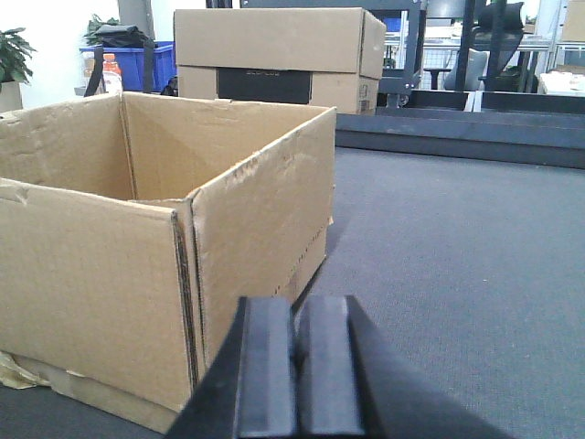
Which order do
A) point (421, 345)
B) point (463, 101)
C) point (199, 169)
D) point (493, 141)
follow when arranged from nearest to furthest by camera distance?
point (421, 345), point (199, 169), point (493, 141), point (463, 101)

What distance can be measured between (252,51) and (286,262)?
0.70 meters

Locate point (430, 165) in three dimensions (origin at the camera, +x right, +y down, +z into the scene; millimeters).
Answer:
(280, -76, 907)

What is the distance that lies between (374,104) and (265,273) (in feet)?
2.82

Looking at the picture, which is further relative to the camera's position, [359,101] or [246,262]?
[359,101]

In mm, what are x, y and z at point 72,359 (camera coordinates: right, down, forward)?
(-159, 114, 332)

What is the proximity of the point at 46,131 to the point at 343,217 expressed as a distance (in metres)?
0.41

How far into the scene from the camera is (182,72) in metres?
1.08

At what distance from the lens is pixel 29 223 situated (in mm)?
287

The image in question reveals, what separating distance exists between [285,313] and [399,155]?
90.8 cm

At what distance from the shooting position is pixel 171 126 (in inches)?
23.07

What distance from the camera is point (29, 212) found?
28.3 cm

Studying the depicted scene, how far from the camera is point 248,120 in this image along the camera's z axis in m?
0.55

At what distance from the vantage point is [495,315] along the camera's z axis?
1.553 ft

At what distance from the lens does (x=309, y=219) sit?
1.546 ft

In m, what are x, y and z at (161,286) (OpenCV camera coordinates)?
(-0.077, 0.049, 0.268)

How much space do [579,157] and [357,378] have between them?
3.219ft

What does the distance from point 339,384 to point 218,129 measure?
51.0 cm

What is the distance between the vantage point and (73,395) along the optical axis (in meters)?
0.36

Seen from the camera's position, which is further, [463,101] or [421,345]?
[463,101]

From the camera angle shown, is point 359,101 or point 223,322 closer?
point 223,322

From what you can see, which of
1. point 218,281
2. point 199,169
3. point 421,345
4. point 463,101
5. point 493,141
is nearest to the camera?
point 218,281

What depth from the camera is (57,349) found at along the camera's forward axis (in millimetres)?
335
